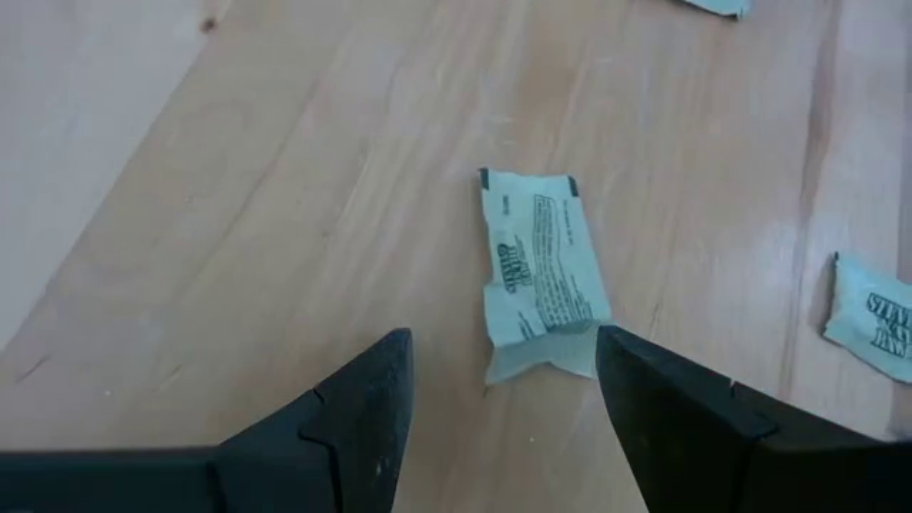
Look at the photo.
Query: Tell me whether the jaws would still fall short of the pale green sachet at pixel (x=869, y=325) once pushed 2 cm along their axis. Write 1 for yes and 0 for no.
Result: 1
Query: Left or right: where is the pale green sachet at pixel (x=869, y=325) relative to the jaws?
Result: right
